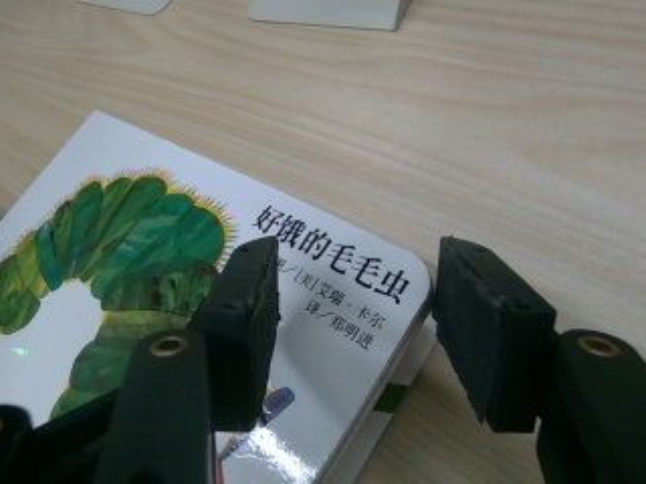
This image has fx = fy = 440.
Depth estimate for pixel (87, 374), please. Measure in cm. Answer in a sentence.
Pixel (87, 374) sits about 12.3 cm away.
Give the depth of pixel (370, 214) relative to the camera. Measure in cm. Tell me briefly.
Close to 15.4 cm.
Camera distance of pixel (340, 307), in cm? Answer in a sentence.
The camera is 10.4 cm from pixel (340, 307).
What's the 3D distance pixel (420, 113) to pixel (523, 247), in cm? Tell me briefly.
Around 6.4 cm.
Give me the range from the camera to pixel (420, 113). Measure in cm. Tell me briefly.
Estimated at 16.4 cm.
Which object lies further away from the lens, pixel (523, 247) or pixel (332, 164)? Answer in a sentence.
The more distant is pixel (332, 164).
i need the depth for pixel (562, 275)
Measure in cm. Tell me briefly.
Depth: 12.6 cm.
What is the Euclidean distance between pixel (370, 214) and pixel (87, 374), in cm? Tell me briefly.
10.0 cm
